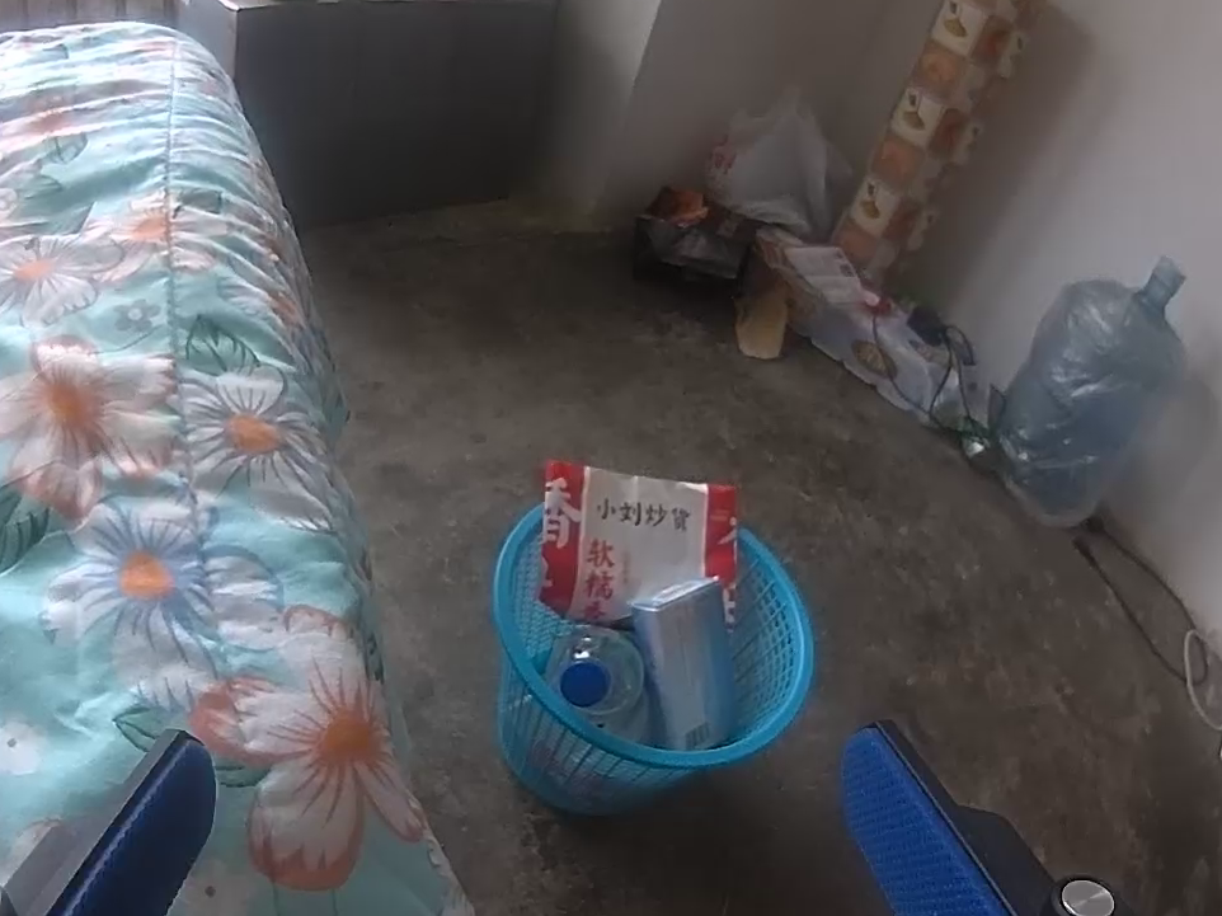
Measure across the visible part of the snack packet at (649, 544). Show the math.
Actual span ~ 16.4 cm
Endpoints: (542, 539), (736, 549)
Apparent span = sqrt((736 - 542)**2 + (549 - 539)**2) = 194 px
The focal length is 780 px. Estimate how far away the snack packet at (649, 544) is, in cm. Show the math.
Depth = focal length * actual span / apparent span = 780 * 16.4 / 194 = 65.9 cm
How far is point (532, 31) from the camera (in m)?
1.153
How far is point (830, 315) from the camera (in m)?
1.260
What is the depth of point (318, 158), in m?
1.111
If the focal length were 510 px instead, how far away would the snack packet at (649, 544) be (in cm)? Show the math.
Depth = focal length * actual span / apparent span = 510 * 16.4 / 194 = 43.1 cm
